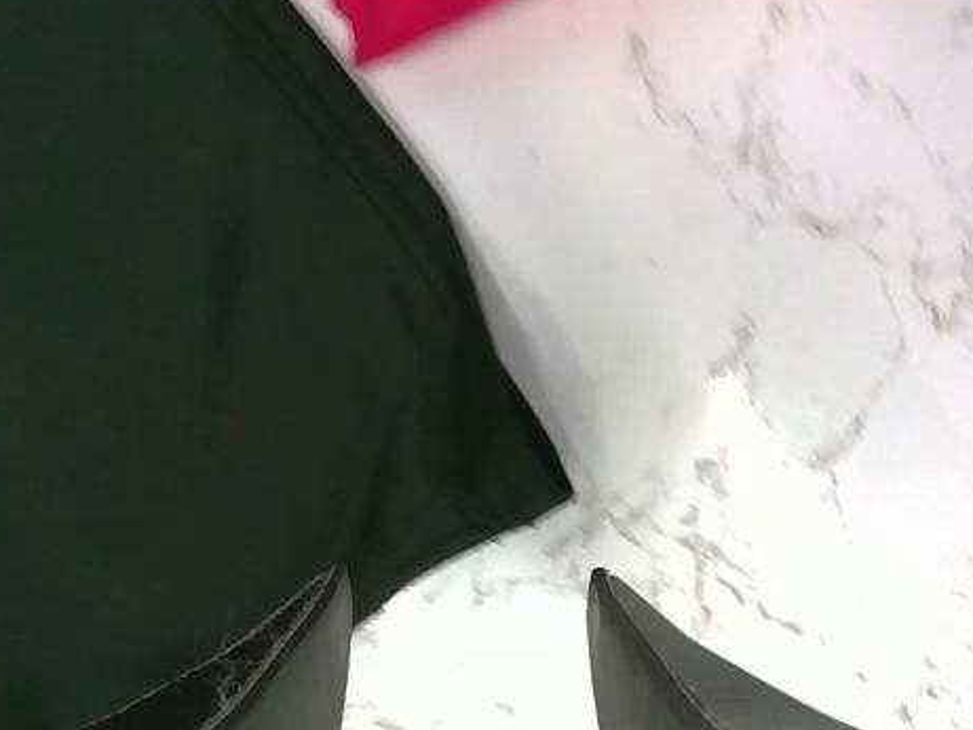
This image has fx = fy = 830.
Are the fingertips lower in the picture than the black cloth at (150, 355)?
yes
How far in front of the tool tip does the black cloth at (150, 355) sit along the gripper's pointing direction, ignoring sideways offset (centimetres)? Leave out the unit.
8.8
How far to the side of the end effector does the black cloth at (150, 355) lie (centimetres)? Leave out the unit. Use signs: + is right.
-8.5
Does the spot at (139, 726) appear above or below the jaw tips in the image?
below
